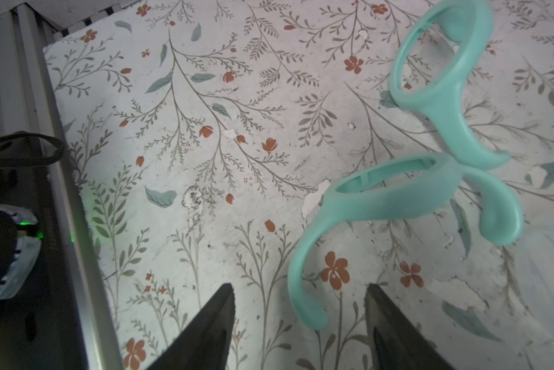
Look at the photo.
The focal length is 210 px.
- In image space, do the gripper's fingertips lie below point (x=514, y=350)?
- No
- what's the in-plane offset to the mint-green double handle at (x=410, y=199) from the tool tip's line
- Right by 1.7in and up by 1.7in
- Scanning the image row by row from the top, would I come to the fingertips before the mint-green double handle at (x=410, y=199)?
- No
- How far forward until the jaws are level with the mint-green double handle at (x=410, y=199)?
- ~0.4in
